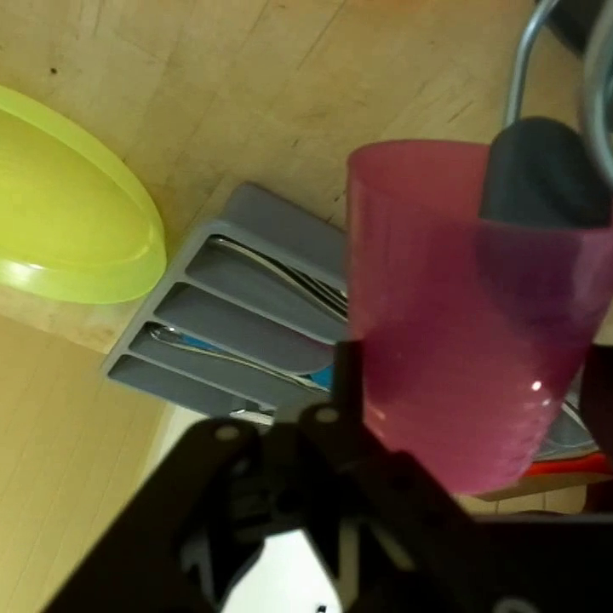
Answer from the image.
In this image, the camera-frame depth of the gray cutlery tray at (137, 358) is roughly 49.6 centimetres.
